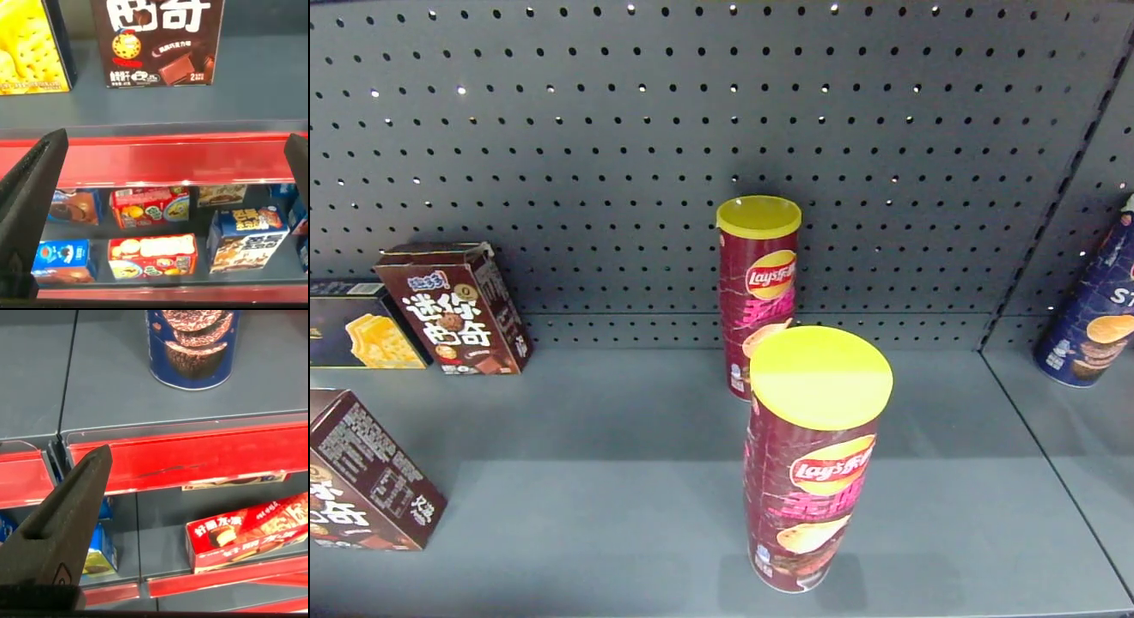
1. Compare the blue can located at 188,348 with point 206,601: which one is closer to the camera?
It looks like the blue can located at 188,348 is nearer.
2. Compare point 173,537 with point 27,538: which one is closer to the camera?
It looks like point 27,538 is nearer.
3. Compare point 145,580 with point 52,567: which one is closer to the camera?
It looks like point 52,567 is nearer.
4. Compare point 128,600 with point 95,330: which one is closer to the camera?
It looks like point 95,330 is nearer.
